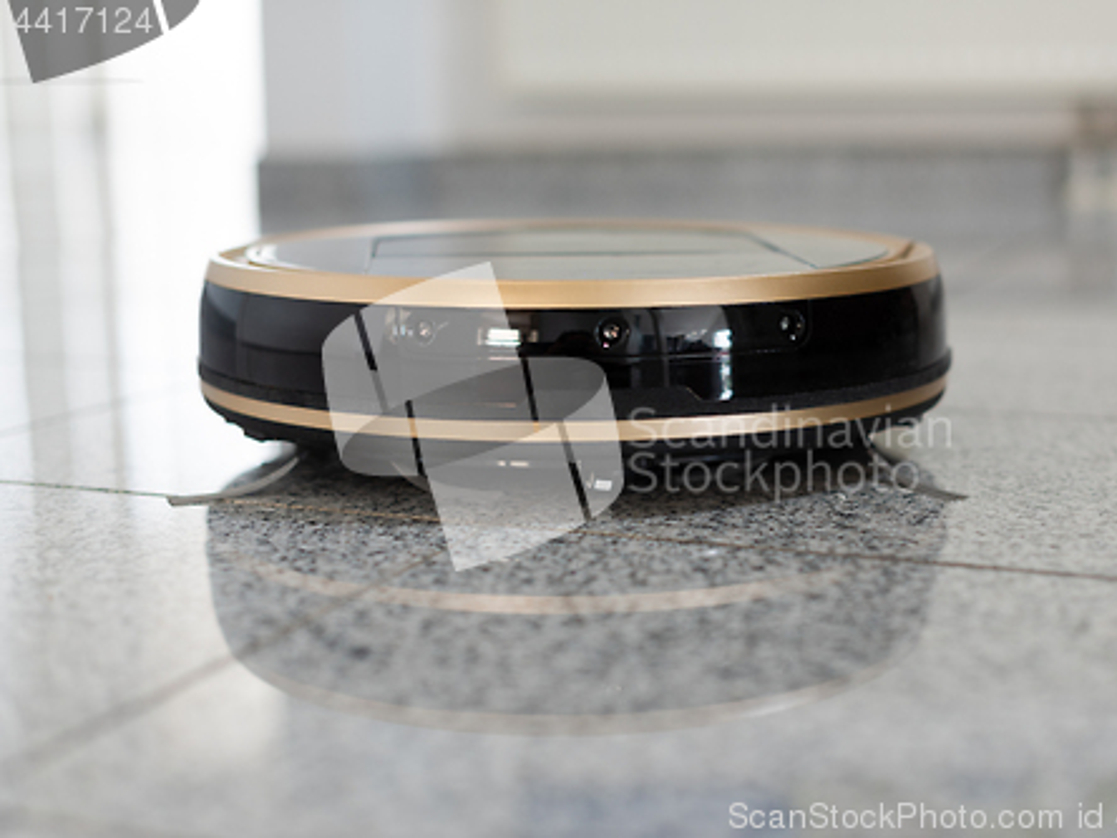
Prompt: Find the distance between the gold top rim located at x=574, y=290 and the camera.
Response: 28.9 inches, roughly.

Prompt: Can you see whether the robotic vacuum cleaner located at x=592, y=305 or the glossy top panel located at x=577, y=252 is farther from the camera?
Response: The glossy top panel is deeper.

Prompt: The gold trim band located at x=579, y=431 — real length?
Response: Roughly 12.0 inches at its longest.

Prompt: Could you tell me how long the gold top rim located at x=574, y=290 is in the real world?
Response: I'd put the gold top rim located at x=574, y=290 at 12.4 inches.

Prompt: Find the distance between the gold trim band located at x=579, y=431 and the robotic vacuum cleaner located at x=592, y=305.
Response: They're about 2.1 inches apart.

